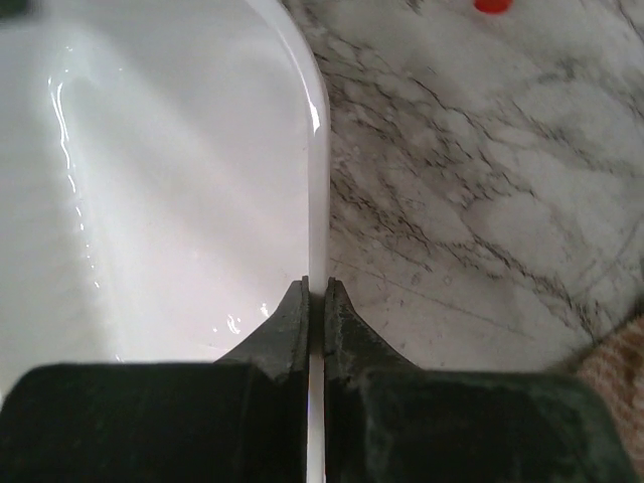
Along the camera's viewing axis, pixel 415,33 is 0.273 m out.
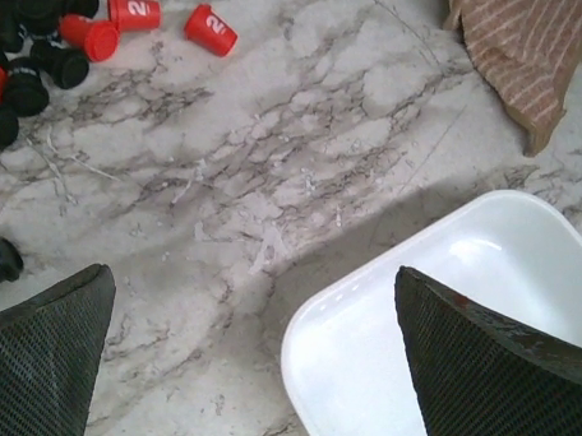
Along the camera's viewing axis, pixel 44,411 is 0.101 m out.
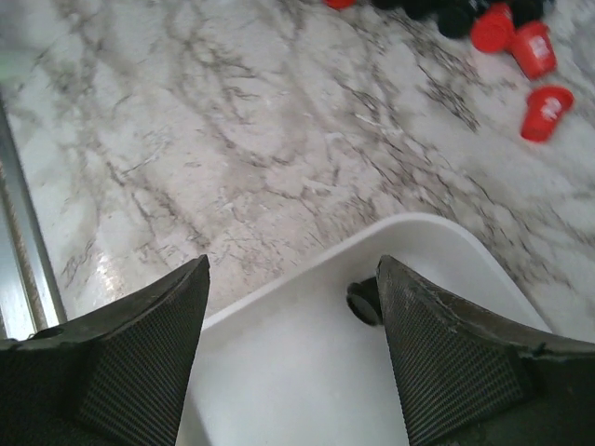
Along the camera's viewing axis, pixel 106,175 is 0.323 m out.
